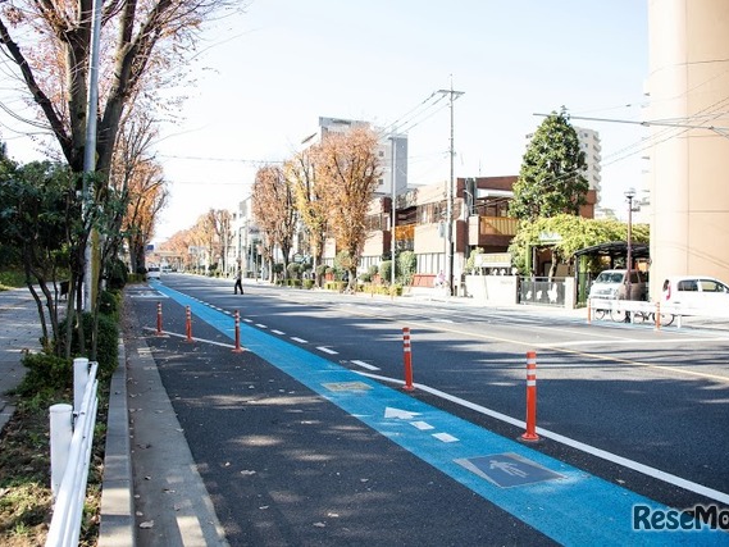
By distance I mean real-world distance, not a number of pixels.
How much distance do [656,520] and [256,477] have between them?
10.5 ft

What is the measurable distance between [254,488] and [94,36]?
826 cm

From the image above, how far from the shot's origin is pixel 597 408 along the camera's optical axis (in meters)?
8.33

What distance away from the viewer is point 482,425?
739 cm

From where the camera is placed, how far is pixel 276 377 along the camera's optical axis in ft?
35.5

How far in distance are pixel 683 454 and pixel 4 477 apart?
606cm

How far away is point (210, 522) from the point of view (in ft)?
15.5

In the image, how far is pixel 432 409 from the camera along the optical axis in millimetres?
8296

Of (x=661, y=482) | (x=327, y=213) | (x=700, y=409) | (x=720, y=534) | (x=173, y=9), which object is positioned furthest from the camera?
(x=327, y=213)

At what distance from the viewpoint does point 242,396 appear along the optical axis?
30.0 feet

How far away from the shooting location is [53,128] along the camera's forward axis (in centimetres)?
1125

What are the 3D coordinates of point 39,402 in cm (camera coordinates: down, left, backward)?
(152, 381, -764)

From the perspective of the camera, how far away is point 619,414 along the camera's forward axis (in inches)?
313

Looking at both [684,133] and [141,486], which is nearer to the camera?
[141,486]

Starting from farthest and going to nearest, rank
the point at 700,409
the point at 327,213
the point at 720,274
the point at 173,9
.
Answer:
the point at 327,213 → the point at 720,274 → the point at 173,9 → the point at 700,409

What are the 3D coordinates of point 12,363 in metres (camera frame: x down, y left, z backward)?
(1.49, 5.87, -10.87)

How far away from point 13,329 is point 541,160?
36.4 metres

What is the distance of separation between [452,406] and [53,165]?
620 centimetres

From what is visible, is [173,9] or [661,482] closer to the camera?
[661,482]

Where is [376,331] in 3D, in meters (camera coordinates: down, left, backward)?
(1.61, -0.32, -18.17)

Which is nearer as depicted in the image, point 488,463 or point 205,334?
point 488,463

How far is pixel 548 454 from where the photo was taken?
20.6 feet

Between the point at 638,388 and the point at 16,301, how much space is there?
2483cm
